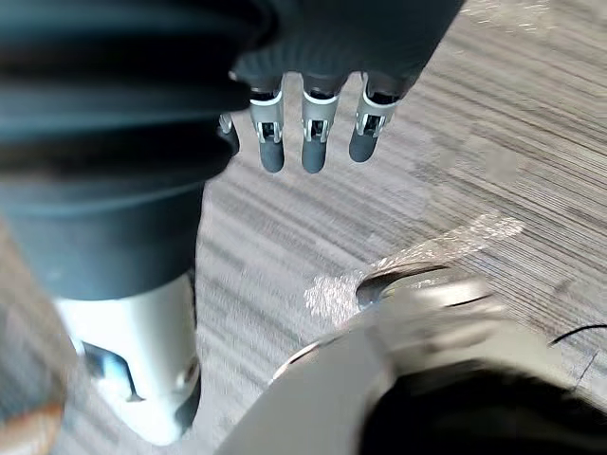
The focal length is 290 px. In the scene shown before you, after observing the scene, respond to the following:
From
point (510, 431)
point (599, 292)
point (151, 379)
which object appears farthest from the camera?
point (599, 292)

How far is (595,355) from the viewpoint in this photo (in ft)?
1.52

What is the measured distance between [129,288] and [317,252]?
1.685 ft

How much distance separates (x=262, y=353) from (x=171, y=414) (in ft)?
1.72

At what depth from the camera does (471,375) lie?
16.5 cm

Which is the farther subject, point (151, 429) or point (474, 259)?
point (474, 259)

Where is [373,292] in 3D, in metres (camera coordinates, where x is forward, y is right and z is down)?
(0.539, 0.146, 0.102)

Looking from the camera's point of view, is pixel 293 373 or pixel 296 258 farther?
pixel 296 258

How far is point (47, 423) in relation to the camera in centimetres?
72.4

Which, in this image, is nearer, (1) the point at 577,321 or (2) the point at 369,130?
(2) the point at 369,130

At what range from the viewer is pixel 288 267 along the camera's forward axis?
582 millimetres

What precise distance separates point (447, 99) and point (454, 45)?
0.10 meters

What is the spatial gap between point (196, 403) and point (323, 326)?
0.48 meters

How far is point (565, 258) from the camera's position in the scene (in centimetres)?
48.8

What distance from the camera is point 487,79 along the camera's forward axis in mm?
509

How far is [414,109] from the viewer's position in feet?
1.74

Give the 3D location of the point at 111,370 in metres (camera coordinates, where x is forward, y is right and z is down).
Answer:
(0.077, -0.050, 0.036)

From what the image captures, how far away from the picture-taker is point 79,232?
5.3 cm

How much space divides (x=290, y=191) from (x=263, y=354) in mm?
339

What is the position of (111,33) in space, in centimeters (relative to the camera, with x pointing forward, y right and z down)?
(4.0, -2.6, -2.9)

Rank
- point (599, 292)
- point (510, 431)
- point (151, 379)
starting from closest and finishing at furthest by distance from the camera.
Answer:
point (151, 379) < point (510, 431) < point (599, 292)

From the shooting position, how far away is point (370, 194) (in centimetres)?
54.9

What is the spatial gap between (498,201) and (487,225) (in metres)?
0.05
